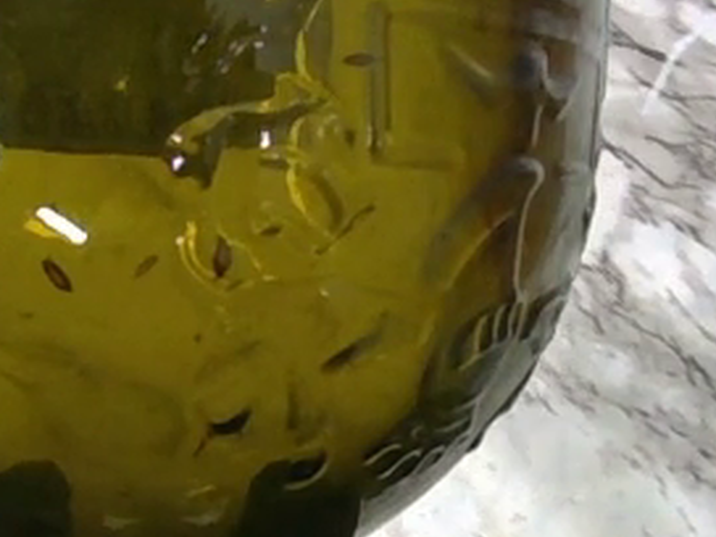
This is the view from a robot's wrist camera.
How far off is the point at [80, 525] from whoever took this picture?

Roughly 9.2 centimetres

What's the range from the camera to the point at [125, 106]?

Roughly 8.3 centimetres

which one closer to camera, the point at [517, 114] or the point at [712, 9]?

The point at [517, 114]

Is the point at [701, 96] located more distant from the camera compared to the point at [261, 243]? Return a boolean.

True

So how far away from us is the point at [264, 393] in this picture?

Roughly 8.9 centimetres

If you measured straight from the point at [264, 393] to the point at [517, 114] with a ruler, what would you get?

Roughly 3.0 centimetres

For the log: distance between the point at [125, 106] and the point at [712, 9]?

Roughly 28.3 centimetres

